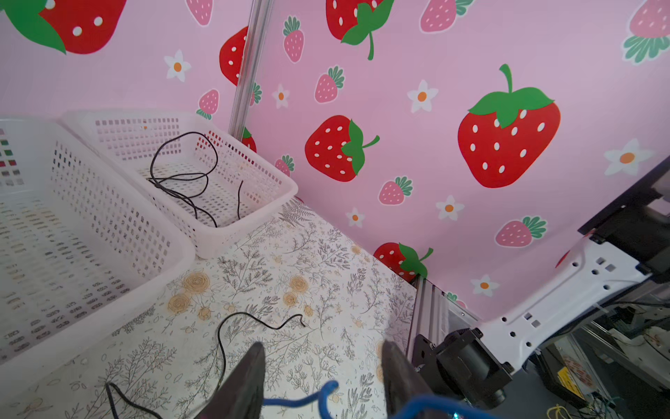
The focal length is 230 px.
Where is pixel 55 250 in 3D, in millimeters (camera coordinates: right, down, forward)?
(-375, 39, 325)

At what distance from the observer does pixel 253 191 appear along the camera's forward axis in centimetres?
57.4

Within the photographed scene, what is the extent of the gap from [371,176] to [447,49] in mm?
300

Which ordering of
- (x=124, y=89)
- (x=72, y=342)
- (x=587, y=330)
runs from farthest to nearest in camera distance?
(x=587, y=330), (x=124, y=89), (x=72, y=342)

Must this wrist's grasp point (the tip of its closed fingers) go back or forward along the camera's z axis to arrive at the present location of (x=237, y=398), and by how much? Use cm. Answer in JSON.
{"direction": "back", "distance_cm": 2.9}

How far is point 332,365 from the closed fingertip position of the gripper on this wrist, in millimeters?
332

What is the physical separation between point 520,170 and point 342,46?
48.3cm

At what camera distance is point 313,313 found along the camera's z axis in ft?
1.428

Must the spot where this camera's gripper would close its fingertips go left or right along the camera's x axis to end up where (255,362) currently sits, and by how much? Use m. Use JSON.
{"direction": "left", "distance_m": 0.023}

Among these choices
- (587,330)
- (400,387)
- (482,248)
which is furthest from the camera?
(587,330)

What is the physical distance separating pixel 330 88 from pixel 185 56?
13.72 inches

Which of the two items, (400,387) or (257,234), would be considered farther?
(257,234)

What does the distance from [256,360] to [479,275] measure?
2.247 feet

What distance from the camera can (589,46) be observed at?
0.403 meters

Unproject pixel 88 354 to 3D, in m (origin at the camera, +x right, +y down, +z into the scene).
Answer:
(-0.271, 0.144, 0.267)

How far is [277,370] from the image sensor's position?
33.9 centimetres

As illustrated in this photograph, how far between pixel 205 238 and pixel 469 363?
412 mm

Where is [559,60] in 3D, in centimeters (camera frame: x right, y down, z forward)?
(42.2, -26.9, 42.2)

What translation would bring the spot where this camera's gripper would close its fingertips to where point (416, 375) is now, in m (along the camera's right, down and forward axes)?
(0.029, -0.005, -0.021)

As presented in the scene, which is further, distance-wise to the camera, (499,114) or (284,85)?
(284,85)

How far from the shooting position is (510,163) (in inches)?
19.80

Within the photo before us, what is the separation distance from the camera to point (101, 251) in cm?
34.8

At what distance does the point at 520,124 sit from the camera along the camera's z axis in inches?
18.65

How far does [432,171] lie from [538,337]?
0.370 meters

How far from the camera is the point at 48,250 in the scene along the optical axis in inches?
12.63

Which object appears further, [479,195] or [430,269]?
[430,269]

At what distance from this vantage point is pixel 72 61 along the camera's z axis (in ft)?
1.311
